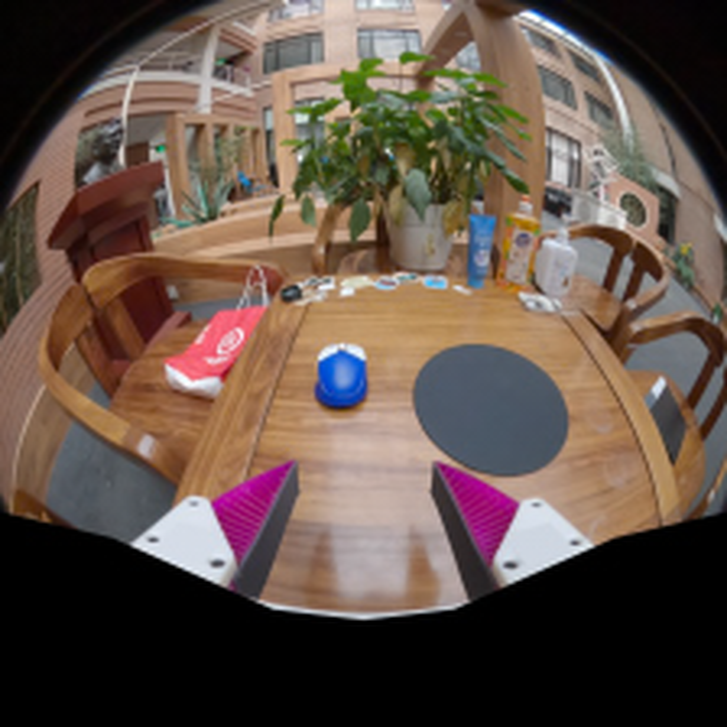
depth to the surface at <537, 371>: 35.9 centimetres
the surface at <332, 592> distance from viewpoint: 17.3 centimetres
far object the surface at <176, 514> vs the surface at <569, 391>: the surface at <569, 391>
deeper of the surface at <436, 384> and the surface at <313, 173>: the surface at <313, 173>
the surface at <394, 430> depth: 30.4 centimetres
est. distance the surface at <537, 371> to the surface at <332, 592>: 37.8 centimetres
